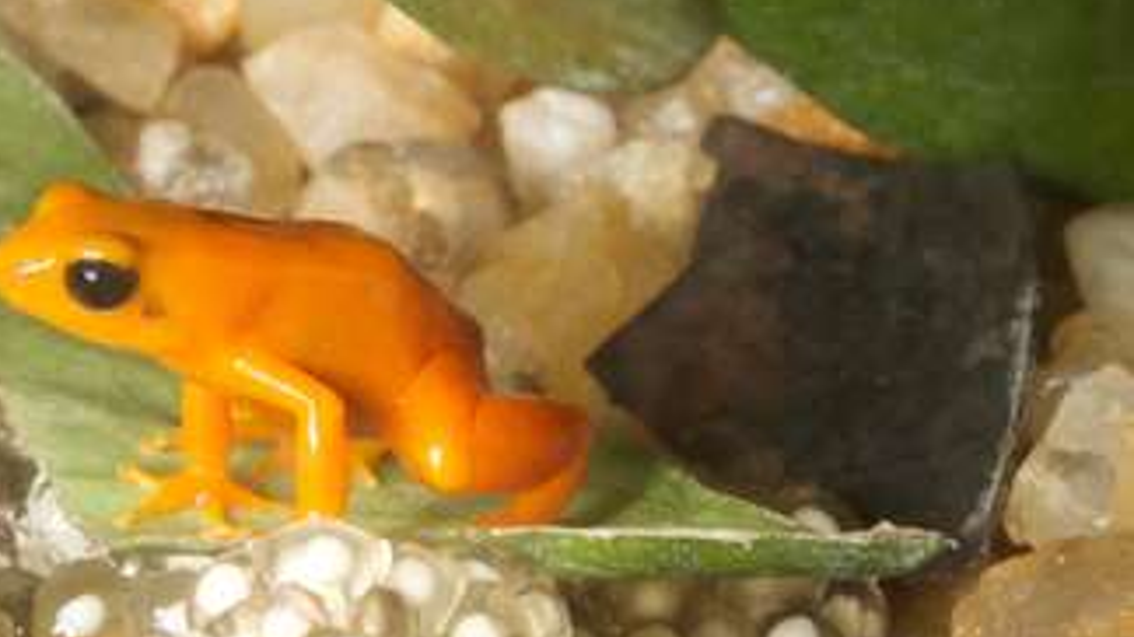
what is distance of the dark gray rock to the camera
(Unit: cm)
18.3 cm
What's the camera's distance to the orange frog in cm?
17.4 cm
Distance of point [995, 124] from the lens in cm?
17.9 cm
How far is the orange frog at pixel [288, 351] away from the dark gray rock at pixel [845, 330] in cm?
2.5 cm
how far is point [180, 477] from point [995, 124] in real life
(Unit: cm)
3.7 cm
Can you tell how far point [411, 551] is from the camera in cm?
16.5 cm
From the camera's point of view, is point [180, 477] more than 7 cm away?
yes
Estimate the camera's range to point [684, 316]. (Unit: cm)
18.4 cm
